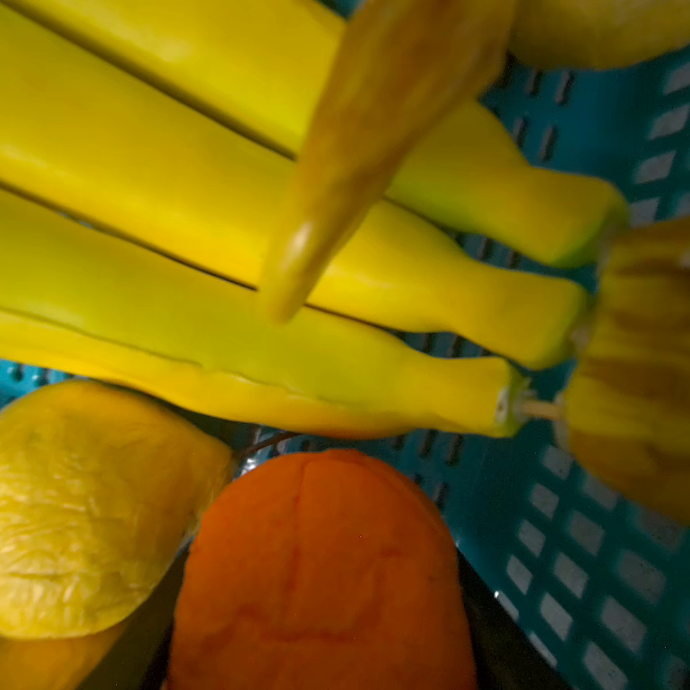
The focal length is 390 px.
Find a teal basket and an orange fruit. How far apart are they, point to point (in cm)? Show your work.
Teal basket: at (647, 597), depth ≈ 7.8 cm
Orange fruit: at (319, 568), depth ≈ 6.5 cm
Gap in the image plane ≈ 6.7 cm
Depth gap = 7.8 - 6.5 = 1.3 cm
Distance = √(gap in the image plane² + depth gap²) = √(6.7² + 1.3²) = 6.8 cm
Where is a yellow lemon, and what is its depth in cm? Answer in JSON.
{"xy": [73, 508], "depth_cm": 7.9}
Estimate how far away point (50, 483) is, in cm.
7.9
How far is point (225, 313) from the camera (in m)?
0.082
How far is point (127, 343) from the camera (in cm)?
7.8
